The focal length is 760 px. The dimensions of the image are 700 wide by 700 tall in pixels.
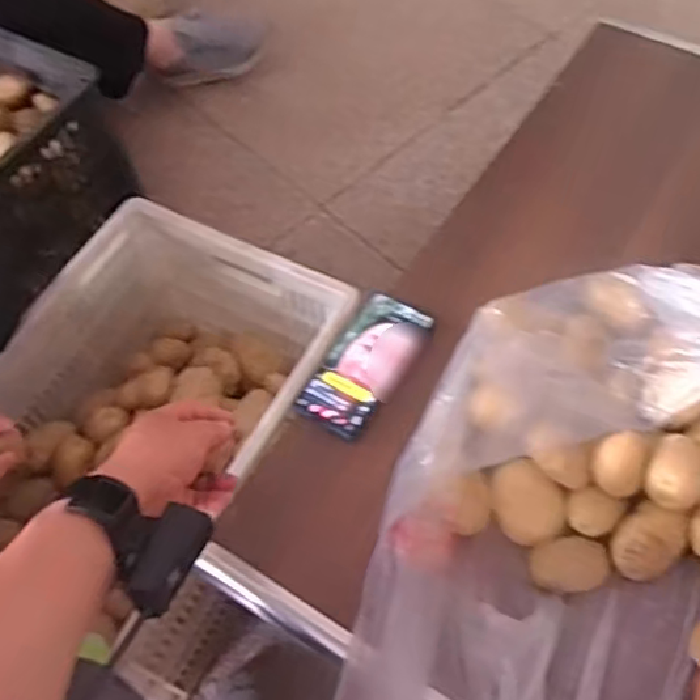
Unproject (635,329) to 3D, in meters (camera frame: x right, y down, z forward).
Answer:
(0.279, -0.019, 0.736)

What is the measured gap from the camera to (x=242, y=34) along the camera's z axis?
134.4 cm

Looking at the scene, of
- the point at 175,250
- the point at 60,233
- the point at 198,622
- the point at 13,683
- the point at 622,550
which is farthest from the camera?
the point at 60,233

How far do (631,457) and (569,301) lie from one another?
0.685 feet

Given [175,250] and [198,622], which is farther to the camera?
[175,250]

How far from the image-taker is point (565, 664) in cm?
61.3

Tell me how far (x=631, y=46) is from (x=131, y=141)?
799 millimetres

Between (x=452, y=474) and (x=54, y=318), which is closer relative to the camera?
(x=452, y=474)

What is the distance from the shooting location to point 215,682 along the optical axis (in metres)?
0.869

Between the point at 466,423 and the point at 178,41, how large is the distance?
94.4 cm

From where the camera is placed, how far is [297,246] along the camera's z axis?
121.6cm

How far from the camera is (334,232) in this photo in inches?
48.65

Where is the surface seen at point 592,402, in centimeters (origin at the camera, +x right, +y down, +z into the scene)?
(22.2, 4.9, 68.9)

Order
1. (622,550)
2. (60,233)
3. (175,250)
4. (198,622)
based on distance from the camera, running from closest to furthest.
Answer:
(622,550)
(198,622)
(175,250)
(60,233)

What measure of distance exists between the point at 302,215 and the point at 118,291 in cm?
41.3

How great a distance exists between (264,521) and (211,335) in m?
0.395

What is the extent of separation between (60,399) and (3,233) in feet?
0.785

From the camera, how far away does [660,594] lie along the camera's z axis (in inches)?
25.40

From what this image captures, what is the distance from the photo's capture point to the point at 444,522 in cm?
62.6

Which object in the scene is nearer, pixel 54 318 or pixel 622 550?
pixel 622 550

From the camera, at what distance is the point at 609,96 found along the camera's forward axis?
3.153 ft

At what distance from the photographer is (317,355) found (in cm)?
79.0

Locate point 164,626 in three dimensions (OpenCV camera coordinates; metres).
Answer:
(-0.183, 0.275, 0.745)
